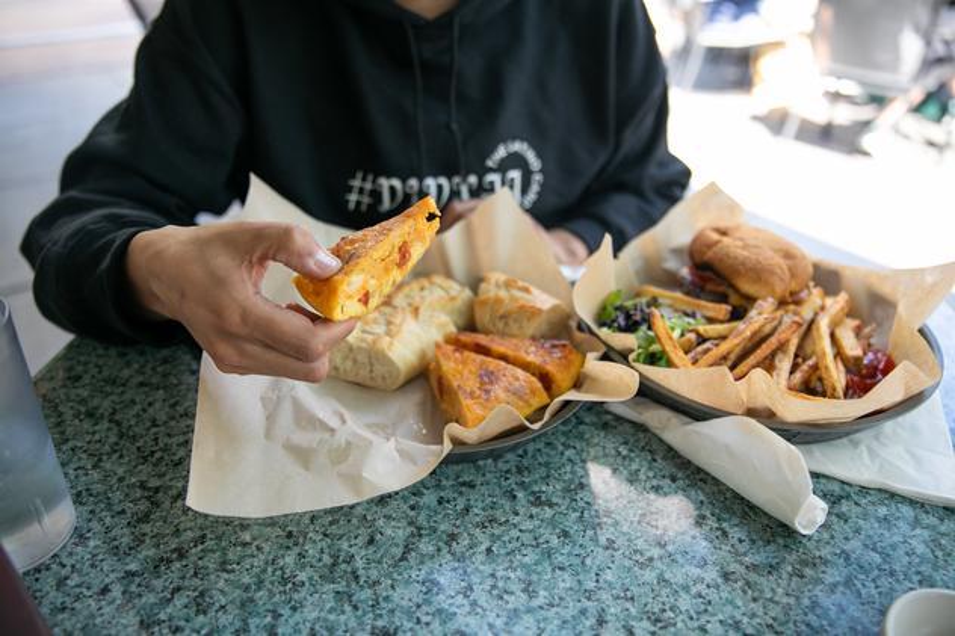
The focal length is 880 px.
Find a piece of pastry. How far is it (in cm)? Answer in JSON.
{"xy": [372, 263], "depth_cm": 55.8}
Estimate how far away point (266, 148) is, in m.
0.86
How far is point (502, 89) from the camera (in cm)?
89.1
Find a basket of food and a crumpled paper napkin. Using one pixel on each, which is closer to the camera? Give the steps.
Basket of food: at (402, 364), depth ≈ 66.5 cm
Crumpled paper napkin: at (791, 466), depth ≈ 56.3 cm
Depths: 56.3 < 66.5
Answer: crumpled paper napkin
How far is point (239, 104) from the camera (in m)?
0.84
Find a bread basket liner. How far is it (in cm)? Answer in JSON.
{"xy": [358, 420], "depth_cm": 63.8}
